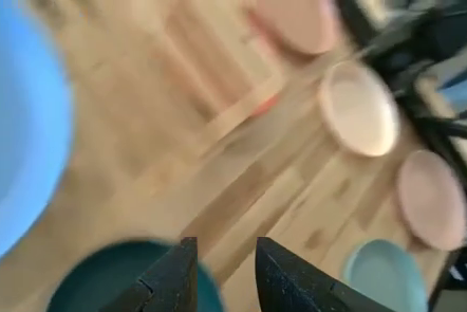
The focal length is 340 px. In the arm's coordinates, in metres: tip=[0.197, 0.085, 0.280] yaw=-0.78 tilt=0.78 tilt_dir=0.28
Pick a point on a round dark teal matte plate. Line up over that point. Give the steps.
Round dark teal matte plate: pixel (107, 273)
Going straight down, the gripper lands at: (91, 288)
Offset right in the picture ≈ 0.016 m
Offset up in the picture ≈ 0.015 m
Picture right, in the arm's axes = (cos(yaw), sin(yaw)) = (cos(-0.78), sin(-0.78)) = (0.711, -0.703)
Picture up, in the arm's axes = (-sin(yaw), cos(yaw)) = (0.703, 0.711)
Move = offset right × picture right + offset up × picture up = 0.016 × (0.711, -0.703) + 0.015 × (0.703, 0.711) = (0.022, -0.001) m
Target = tip + move = (0.197, 0.085) + (0.022, -0.001) = (0.219, 0.084) m
Length of the move = √(0.022² + (-0.001)²) = 0.022 m
Lined up to begin with (within 0.02 m)? 0.022 ≥ 0.02, so no
